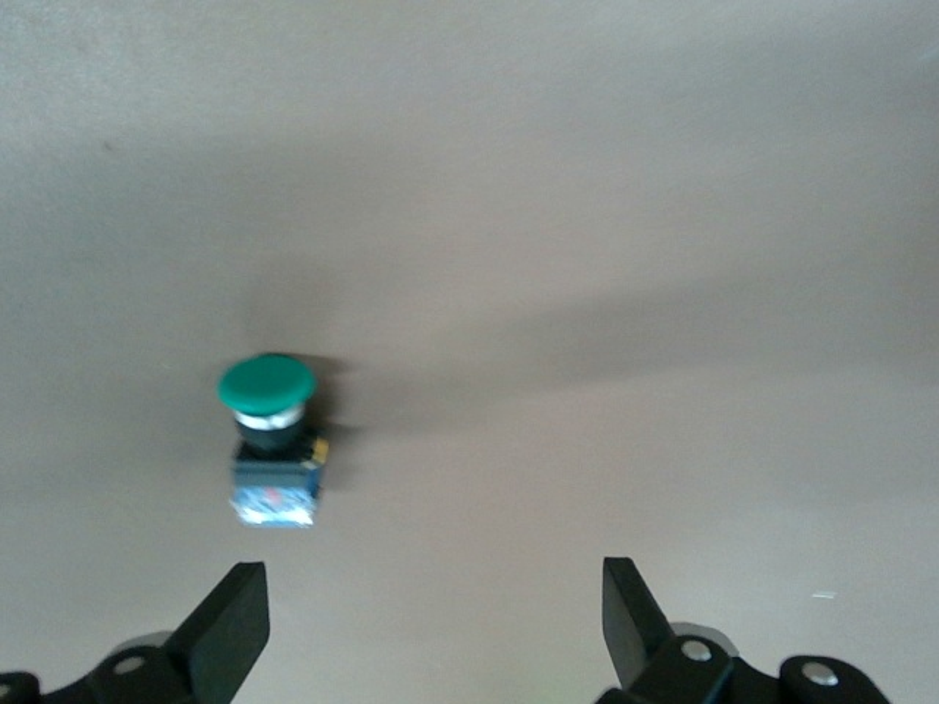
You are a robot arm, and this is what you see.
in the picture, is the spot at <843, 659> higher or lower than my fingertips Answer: lower
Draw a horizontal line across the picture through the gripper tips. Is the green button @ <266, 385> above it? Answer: yes
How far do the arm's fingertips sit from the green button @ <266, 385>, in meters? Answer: 0.120
